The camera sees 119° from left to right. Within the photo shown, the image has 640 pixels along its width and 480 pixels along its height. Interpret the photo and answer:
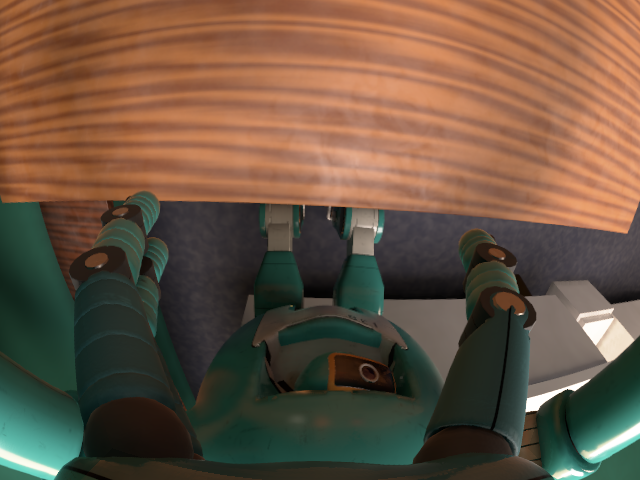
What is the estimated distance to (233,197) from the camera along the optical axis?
14.47 inches

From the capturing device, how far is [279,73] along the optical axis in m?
0.298

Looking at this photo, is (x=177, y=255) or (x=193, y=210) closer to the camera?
(x=193, y=210)

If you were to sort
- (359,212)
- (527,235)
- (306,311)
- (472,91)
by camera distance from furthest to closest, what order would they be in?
(527,235)
(359,212)
(306,311)
(472,91)

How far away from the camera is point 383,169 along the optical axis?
0.354m

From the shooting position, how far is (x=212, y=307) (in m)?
1.459

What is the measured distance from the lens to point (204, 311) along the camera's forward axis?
1.473 meters

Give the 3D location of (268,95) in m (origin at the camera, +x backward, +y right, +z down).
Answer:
(-0.309, -0.056, -0.158)

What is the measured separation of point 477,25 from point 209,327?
164.7 centimetres

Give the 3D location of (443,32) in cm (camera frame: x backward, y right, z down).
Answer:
(-27.2, 13.9, -23.3)

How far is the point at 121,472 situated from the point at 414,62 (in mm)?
373

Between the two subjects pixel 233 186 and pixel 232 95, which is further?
pixel 233 186

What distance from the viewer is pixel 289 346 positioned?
381 millimetres

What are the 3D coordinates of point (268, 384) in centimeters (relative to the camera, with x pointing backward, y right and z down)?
(-33.7, -6.1, 17.2)

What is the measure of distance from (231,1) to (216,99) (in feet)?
0.379

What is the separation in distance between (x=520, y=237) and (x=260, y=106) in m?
1.447

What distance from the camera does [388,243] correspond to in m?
1.297

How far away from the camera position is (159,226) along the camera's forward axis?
123.2cm

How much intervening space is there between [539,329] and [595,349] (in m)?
0.307

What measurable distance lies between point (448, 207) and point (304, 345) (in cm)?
26.0

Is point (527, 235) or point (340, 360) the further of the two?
point (527, 235)

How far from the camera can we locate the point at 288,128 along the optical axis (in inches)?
12.94

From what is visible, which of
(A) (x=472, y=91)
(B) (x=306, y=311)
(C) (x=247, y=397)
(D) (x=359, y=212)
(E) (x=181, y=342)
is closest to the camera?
(C) (x=247, y=397)
